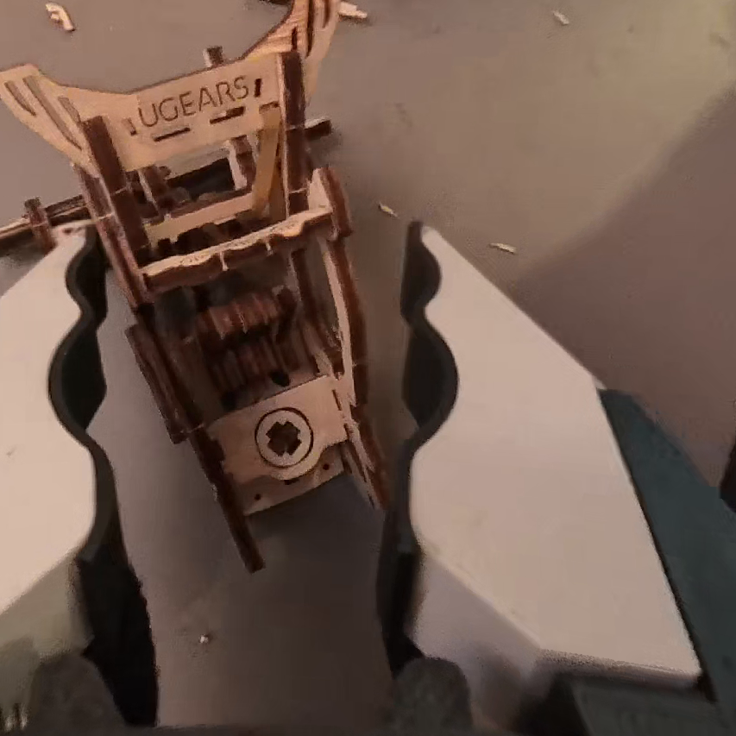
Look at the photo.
**Question:** Find the depth of the spot at pixel (488,156).
**Answer:** About 193mm.

**Question:** Estimate the camera's range to the spot at pixel (145,524).
**Answer:** About 161mm.

**Question:** Distance, the spot at pixel (589,357) to the spot at pixel (333,148)?
**Answer:** About 87mm.

**Question:** Looking at this photo, what's the depth of the spot at pixel (312,28)?
**Answer:** About 108mm.

**Question:** Order the spot at pixel (571,279) and the spot at pixel (349,280) by distance to the camera: which is closest?
**Answer:** The spot at pixel (349,280).

**Question:** Estimate depth: the spot at pixel (333,148).
**Answer:** About 181mm.

**Question:** Can you tell how far the spot at pixel (589,357) is from the camera?
**Answer:** About 195mm.

**Question:** Estimate the distance that separates the spot at pixel (145,524) and the spot at pixel (571,279).
**Answer:** About 127mm.

